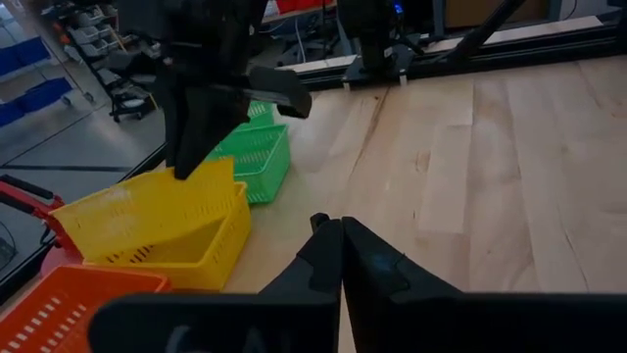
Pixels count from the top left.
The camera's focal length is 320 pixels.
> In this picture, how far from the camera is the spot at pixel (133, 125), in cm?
321.8 cm
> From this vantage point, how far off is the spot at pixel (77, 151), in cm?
302.1 cm
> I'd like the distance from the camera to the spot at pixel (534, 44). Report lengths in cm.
52.6 cm
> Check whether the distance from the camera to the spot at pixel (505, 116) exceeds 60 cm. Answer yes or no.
No
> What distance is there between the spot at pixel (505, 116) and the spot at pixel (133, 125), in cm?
353.5 cm
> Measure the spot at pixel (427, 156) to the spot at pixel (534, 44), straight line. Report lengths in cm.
32.1 cm
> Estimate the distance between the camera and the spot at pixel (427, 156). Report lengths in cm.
40.5 cm
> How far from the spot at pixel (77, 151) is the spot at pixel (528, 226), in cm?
370.8 cm
